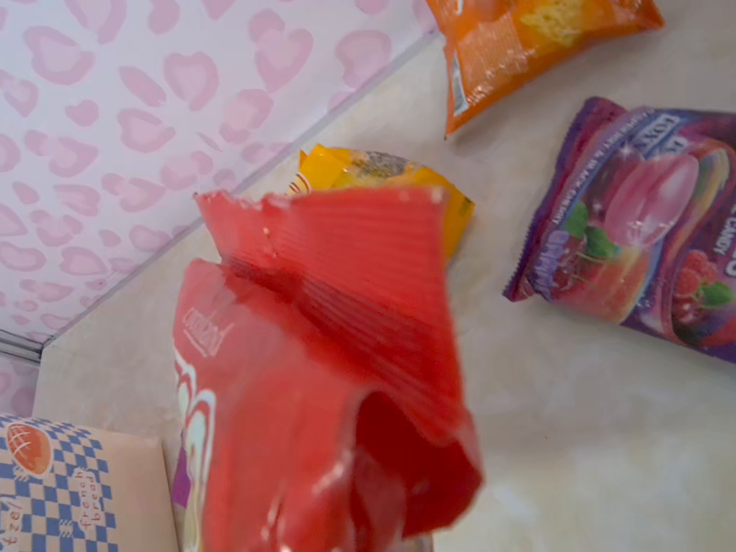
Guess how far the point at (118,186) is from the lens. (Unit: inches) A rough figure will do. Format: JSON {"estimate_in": 22}
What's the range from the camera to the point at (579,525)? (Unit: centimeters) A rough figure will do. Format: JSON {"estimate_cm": 28}
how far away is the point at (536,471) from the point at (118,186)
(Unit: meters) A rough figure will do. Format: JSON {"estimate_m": 0.55}
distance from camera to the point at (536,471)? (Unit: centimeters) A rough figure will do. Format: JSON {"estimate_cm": 30}
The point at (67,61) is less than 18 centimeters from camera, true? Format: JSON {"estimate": false}
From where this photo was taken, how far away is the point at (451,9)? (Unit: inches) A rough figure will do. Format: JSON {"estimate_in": 16}
